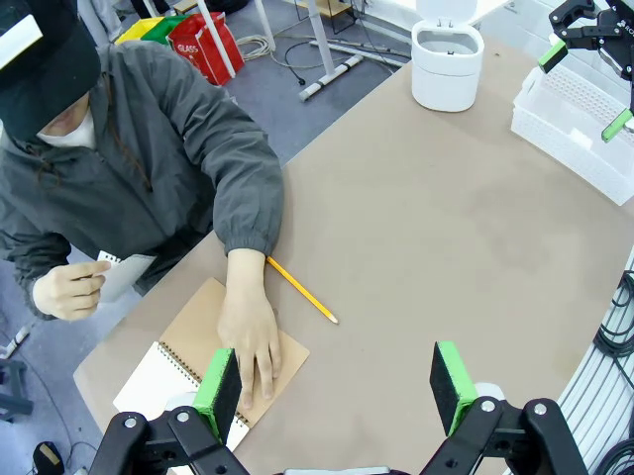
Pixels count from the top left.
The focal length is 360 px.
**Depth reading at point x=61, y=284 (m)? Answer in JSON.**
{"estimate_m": 0.385}

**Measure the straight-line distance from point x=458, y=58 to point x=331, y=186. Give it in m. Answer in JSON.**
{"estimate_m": 0.314}

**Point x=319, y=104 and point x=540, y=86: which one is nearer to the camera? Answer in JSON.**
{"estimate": "point x=540, y=86"}

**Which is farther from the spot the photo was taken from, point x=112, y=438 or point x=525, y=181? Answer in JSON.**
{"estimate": "point x=525, y=181"}

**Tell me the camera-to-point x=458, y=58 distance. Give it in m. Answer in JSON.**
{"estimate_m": 0.515}

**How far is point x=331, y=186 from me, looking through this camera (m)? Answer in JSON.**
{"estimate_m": 0.600}

